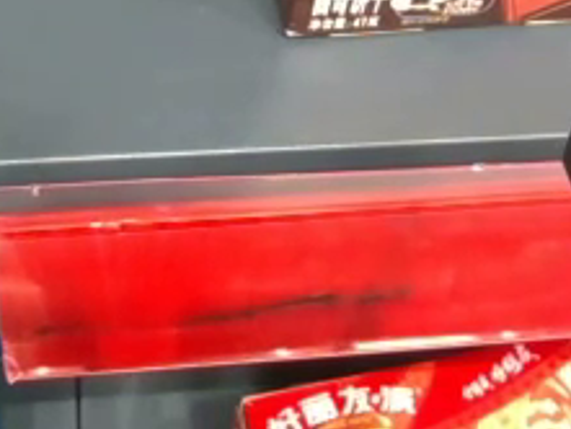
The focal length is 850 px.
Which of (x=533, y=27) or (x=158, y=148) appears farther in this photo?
(x=533, y=27)

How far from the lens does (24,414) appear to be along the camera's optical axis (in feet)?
1.71

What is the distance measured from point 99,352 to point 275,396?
27.2 centimetres

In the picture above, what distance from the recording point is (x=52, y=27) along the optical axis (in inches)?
7.20

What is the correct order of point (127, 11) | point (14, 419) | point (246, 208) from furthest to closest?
1. point (14, 419)
2. point (127, 11)
3. point (246, 208)

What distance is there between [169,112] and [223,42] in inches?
0.90

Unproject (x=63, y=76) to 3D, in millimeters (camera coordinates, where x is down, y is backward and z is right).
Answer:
(-30, -176, -48)

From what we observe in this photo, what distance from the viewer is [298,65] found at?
18.6 centimetres

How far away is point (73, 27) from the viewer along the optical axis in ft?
0.60

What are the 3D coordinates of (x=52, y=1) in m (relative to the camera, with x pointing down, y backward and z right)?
(-0.049, -0.186, -0.054)

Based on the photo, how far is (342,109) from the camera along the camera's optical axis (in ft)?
0.59

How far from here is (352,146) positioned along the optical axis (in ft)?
0.58

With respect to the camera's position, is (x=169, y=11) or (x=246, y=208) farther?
(x=169, y=11)

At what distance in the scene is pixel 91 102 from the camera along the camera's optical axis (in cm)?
17.4

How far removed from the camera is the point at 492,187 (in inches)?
6.93

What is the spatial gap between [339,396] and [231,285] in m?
0.28

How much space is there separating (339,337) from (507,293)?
0.04 meters

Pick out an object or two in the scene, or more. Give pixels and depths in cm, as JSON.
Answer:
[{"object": "red price rail", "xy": [404, 254], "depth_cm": 17.8}]
